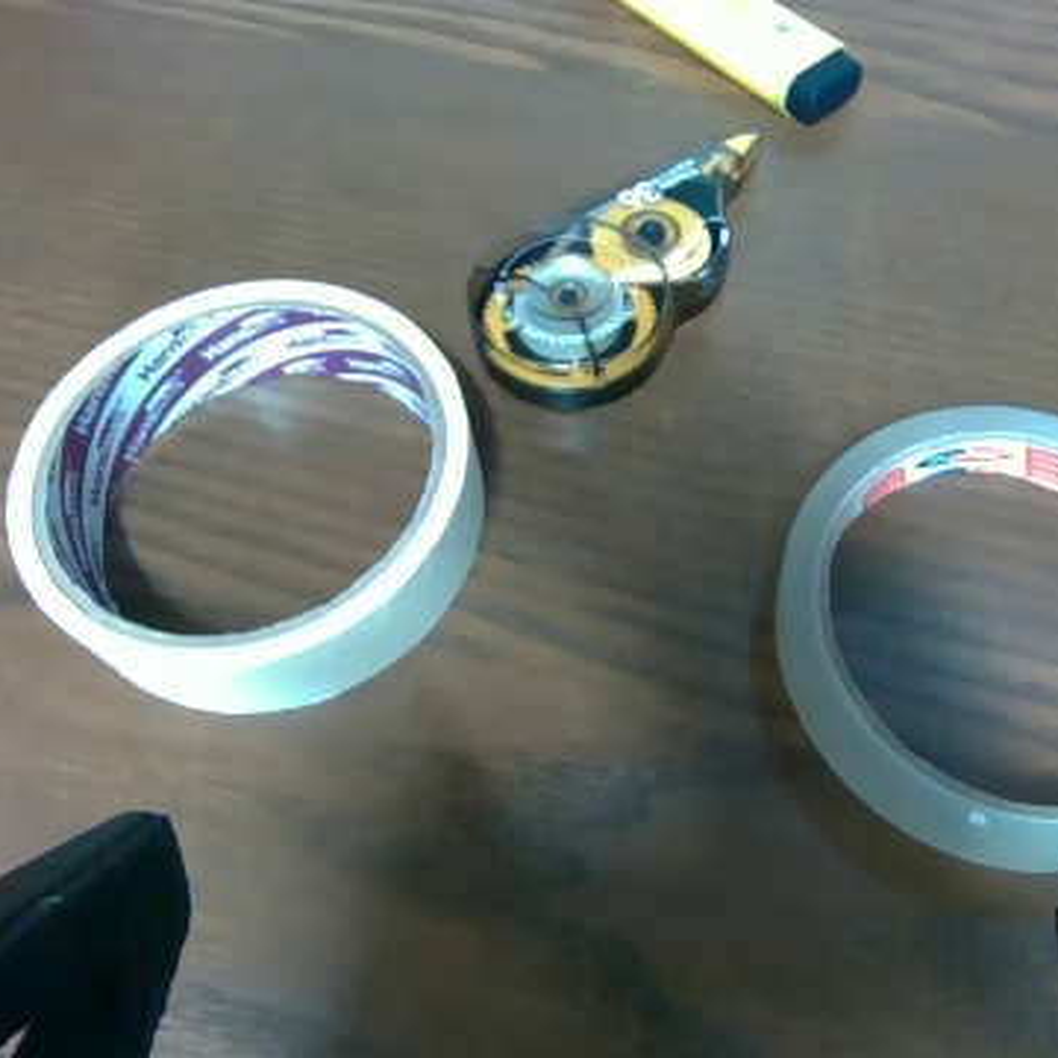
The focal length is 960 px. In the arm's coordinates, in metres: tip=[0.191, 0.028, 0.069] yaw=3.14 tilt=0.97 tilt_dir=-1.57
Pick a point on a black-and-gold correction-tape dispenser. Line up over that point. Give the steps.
Black-and-gold correction-tape dispenser: pixel (606, 289)
Going straight down, the gripper lands at: (610, 952)
Offset right in the image ≈ -0.002 m
Offset up in the image ≈ 0.140 m
Image right, in the arm's axes = (cos(yaw), sin(yaw)) = (cos(3.14), sin(3.14)) = (-1.000, 0.002)
Image up, in the arm's axes = (-sin(yaw), cos(yaw)) = (-0.002, -1.000)
Move = offset right × image right + offset up × image up = -0.002 × (-1.000, 0.002) + 0.140 × (-0.002, -1.000) = (0.002, -0.140) m
Target = tip + move = (0.191, 0.028) + (0.002, -0.140) = (0.193, -0.112) m
Distance to move = √(0.002² + (-0.140)²) = 0.140 m
Lined up before moving (within 0.02 m)? 0.140 ≥ 0.02, so no
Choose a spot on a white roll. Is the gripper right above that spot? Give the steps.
White roll: pixel (242, 483)
Going straight down, the gripper lands at: (610, 952)
Offset right in the image ≈ -0.083 m
Offset up in the image ≈ 0.095 m
Image right, in the arm's axes = (cos(yaw), sin(yaw)) = (cos(3.14), sin(3.14)) = (-1.000, 0.002)
Image up, in the arm's axes = (-sin(yaw), cos(yaw)) = (-0.002, -1.000)
Move = offset right × image right + offset up × image up = -0.083 × (-1.000, 0.002) + 0.095 × (-0.002, -1.000) = (0.083, -0.095) m
Target = tip + move = (0.191, 0.028) + (0.083, -0.095) = (0.274, -0.067) m
Distance to move = √(0.083² + (-0.095)²) = 0.126 m
Lined up (within 0.02 m)? 0.126 ≥ 0.02, so no
